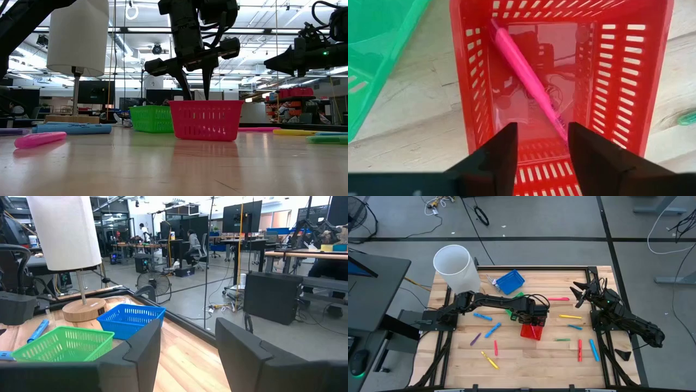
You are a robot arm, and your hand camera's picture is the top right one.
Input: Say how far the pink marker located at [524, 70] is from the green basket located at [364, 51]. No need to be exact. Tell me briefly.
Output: ~11 centimetres
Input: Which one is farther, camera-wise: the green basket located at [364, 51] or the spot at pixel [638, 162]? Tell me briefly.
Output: The more distant is the green basket located at [364, 51].
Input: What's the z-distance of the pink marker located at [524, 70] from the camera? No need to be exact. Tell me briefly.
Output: Close to 14 centimetres.
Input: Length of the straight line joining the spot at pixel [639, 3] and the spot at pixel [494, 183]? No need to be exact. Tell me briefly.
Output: Roughly 12 centimetres in a straight line.
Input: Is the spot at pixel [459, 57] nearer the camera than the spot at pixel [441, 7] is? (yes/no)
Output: yes
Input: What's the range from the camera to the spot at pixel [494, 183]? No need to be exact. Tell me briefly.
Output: I'd say 6 centimetres.
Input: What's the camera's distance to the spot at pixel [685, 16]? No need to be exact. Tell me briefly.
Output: It's about 17 centimetres away.
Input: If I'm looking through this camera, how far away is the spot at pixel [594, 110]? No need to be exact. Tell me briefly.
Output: Somewhere near 18 centimetres.
